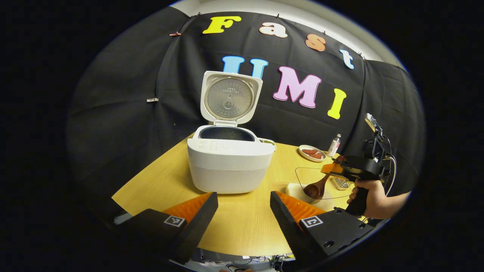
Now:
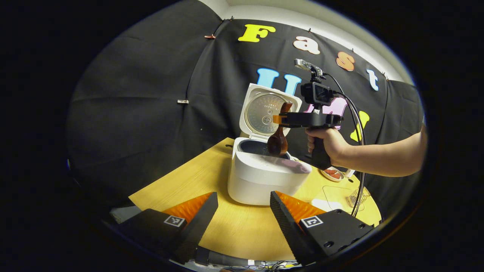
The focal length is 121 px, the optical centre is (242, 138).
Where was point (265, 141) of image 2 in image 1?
[231, 126]
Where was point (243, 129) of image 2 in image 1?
[206, 117]
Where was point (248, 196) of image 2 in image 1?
[214, 185]
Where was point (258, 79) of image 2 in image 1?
[224, 66]
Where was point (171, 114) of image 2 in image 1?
[142, 114]
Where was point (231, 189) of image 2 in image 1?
[195, 179]
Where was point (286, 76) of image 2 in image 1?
[252, 61]
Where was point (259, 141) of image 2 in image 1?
[223, 127]
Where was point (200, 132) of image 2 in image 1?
[174, 127]
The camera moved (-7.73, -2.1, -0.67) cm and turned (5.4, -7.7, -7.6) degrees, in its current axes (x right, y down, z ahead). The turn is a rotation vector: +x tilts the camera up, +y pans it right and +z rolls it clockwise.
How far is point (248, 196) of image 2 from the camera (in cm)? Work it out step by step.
In image 1: (214, 185)
Lens distortion: too large to triangulate
Depth by eye: about 29.3 cm
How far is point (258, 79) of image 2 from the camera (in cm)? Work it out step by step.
In image 1: (224, 66)
Lens distortion: too large to triangulate
Depth by eye: about 74.4 cm
